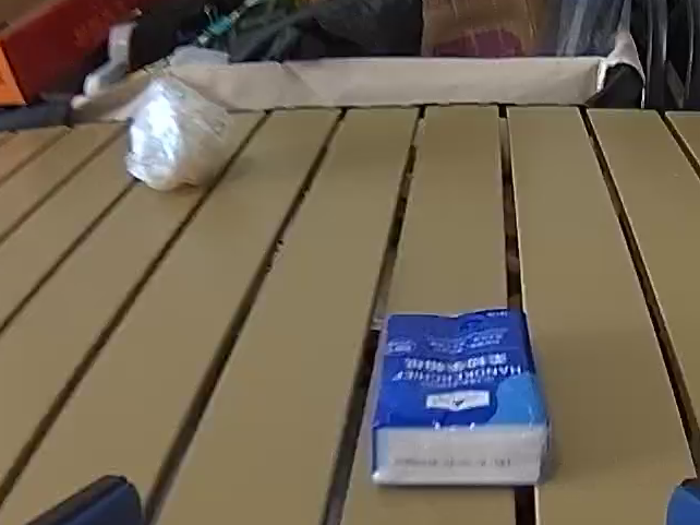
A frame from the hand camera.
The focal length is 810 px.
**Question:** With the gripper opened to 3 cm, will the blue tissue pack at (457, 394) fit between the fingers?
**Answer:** no

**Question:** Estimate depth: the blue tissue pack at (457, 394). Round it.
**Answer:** around 26 cm

